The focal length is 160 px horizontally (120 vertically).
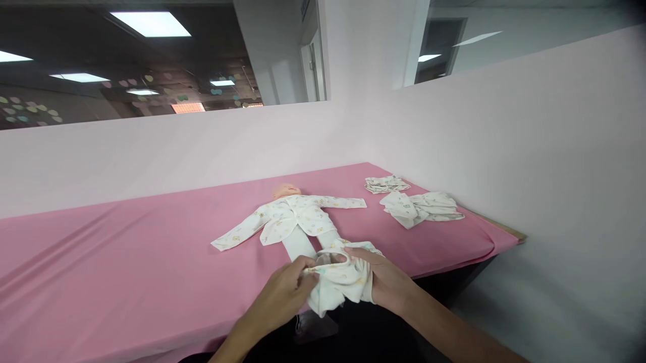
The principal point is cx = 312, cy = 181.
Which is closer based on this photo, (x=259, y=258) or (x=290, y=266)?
(x=290, y=266)

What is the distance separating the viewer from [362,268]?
0.262 meters

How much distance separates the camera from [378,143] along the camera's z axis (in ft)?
3.211

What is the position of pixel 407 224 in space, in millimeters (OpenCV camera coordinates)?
(286, 172, 484)

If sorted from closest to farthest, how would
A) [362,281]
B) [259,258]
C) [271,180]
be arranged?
[362,281], [259,258], [271,180]

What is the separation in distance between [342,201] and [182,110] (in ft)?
35.314

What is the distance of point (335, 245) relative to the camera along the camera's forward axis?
0.323 meters

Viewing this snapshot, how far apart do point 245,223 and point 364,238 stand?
1.197ft

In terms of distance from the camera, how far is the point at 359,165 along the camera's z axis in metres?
0.988

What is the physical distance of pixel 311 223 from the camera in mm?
427

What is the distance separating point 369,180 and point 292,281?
0.583 meters

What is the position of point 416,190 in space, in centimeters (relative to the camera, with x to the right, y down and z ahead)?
(43.2, 5.2, 66.5)

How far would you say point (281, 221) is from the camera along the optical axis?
0.450 metres

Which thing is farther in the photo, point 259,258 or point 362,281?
point 259,258

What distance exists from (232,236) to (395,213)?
0.519 m

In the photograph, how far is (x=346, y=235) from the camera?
0.460m

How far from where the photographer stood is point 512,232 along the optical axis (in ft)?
1.430

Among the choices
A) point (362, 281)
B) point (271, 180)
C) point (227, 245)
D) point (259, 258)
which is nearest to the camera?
point (362, 281)

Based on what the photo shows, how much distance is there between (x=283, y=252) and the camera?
0.421 metres

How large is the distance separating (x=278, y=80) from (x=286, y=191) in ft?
6.517

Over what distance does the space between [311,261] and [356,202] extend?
1.207ft

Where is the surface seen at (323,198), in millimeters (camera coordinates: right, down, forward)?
(38, 83, 565)
